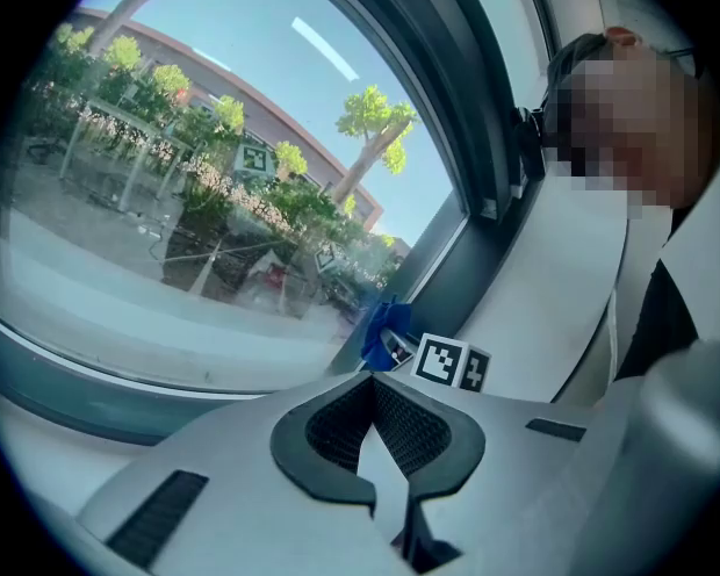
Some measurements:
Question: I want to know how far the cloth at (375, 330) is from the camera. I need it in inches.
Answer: 13.3 inches

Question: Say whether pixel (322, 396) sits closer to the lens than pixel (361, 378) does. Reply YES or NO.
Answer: YES

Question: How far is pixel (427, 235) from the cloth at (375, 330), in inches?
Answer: 10.2 inches

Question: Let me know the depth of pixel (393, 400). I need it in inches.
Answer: 3.3 inches

